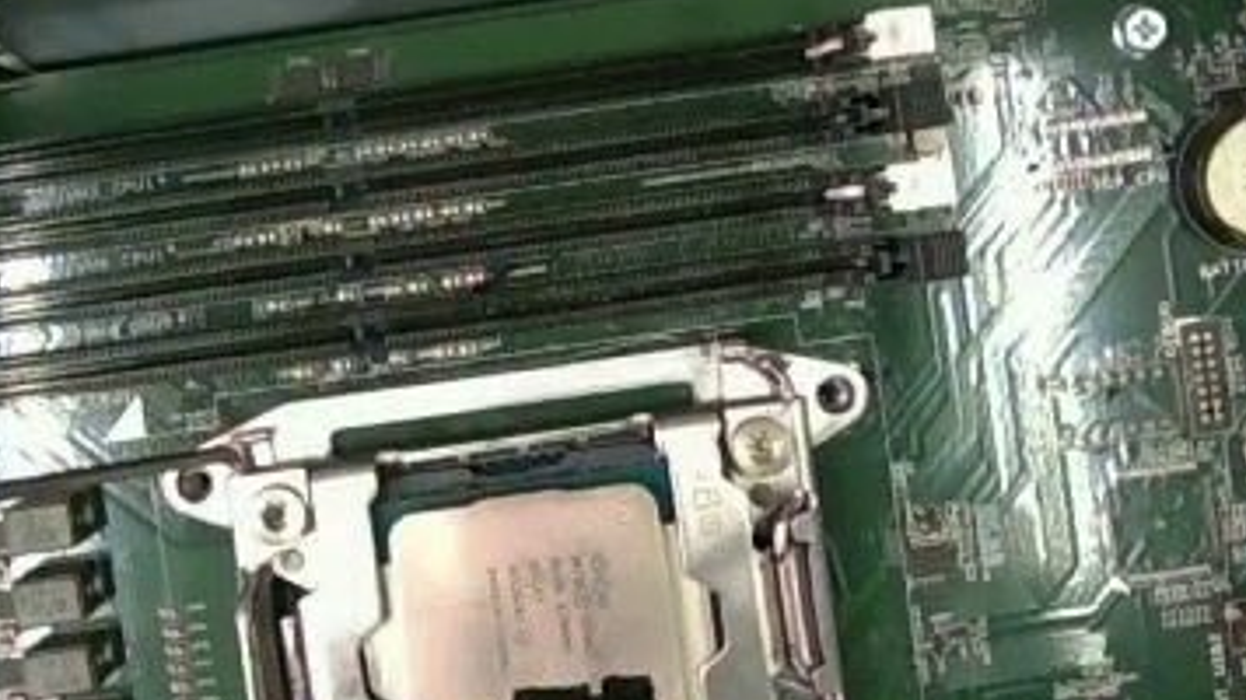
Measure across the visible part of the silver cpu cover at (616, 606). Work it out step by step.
Physical size ~ 8.3 cm
Endpoints: (243, 655), (823, 580)
Size in pixels = sqrt((823 - 243)**2 + (655 - 580)**2) = 585 px
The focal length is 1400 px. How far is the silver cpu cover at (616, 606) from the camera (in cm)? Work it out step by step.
Depth = focal length * physical size / size in pixels = 1400 * 8.3 / 585 = 19.9 cm
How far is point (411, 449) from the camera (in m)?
0.20
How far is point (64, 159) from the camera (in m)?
0.20
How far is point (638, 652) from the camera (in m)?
0.19
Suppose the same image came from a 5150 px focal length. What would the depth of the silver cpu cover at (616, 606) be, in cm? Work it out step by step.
Depth = focal length * physical size / size in pixels = 5150 * 8.3 / 585 = 73.1 cm
